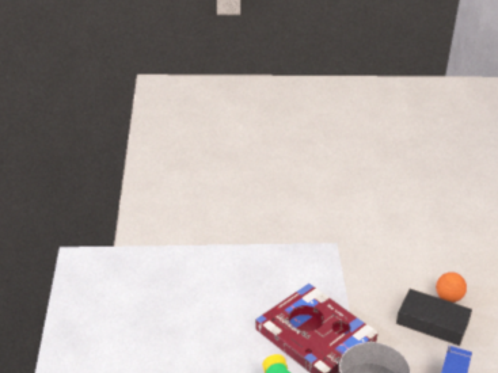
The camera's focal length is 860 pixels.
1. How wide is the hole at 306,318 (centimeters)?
About 5 cm.
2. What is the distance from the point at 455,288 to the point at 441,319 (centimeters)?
About 6 cm.
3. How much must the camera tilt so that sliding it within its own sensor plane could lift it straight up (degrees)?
About 38 degrees.
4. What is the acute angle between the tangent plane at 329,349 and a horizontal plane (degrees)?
About 0 degrees.
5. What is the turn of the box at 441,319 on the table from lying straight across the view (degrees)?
About 26 degrees.
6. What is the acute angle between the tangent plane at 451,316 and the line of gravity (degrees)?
About 90 degrees.
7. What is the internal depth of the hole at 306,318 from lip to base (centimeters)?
About 2 cm.
